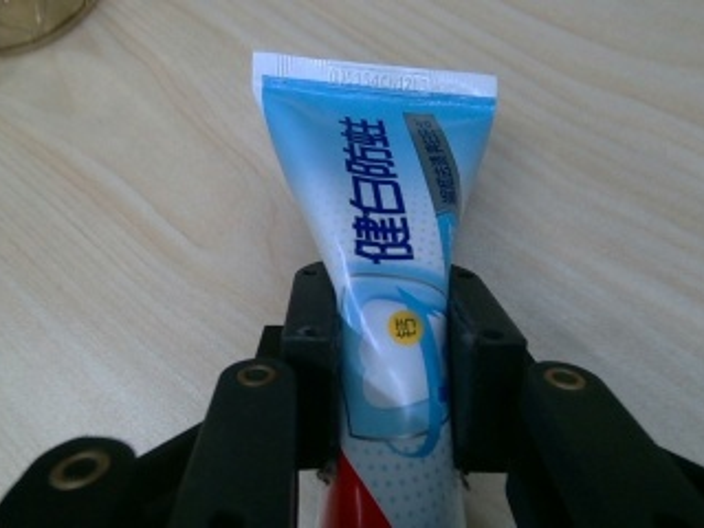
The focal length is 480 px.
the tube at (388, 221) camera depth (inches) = 3.5
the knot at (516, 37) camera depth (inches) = Not in frame
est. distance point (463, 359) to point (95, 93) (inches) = 6.0
